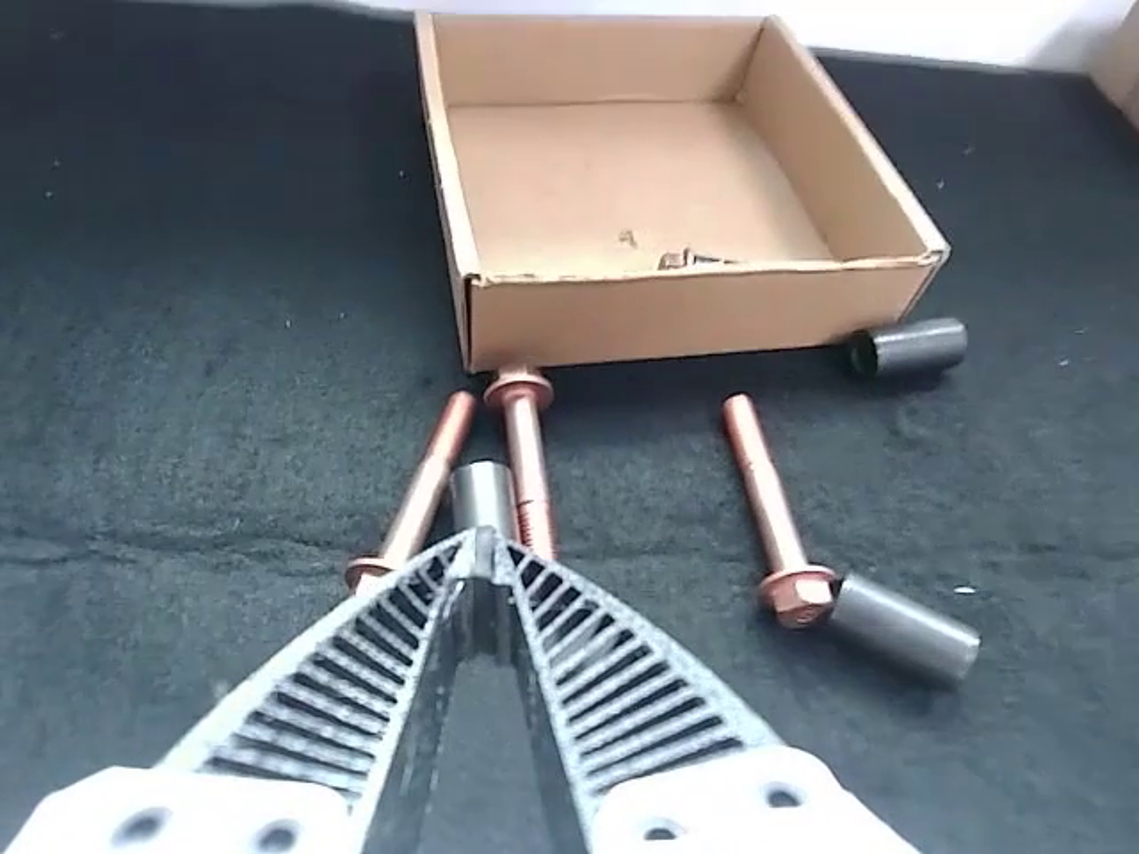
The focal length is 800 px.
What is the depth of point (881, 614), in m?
0.224
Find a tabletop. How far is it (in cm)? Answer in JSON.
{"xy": [178, 356], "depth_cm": 30.4}
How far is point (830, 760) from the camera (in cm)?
20.2
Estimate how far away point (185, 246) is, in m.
0.357
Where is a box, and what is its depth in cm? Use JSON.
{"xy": [694, 317], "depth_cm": 30.3}
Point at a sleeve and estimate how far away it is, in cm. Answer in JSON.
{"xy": [481, 495], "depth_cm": 25.1}
